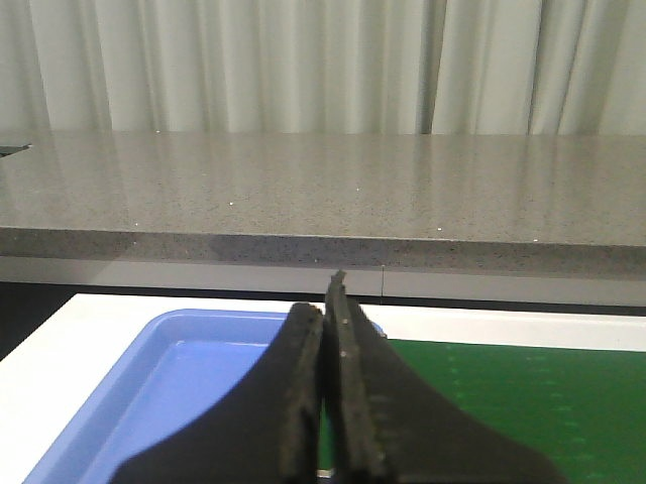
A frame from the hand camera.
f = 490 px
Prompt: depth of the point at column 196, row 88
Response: Approx. 1162 mm

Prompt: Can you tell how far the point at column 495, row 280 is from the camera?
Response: Approx. 605 mm

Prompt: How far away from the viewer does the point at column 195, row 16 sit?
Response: Approx. 1110 mm

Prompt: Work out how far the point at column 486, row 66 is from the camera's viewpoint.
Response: Approx. 1070 mm

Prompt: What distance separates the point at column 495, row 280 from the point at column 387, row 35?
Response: Approx. 680 mm

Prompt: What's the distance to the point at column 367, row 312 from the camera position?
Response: Approx. 624 mm

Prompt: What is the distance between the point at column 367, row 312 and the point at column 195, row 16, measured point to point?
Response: Approx. 822 mm

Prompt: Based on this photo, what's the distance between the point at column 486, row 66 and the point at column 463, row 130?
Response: Approx. 149 mm

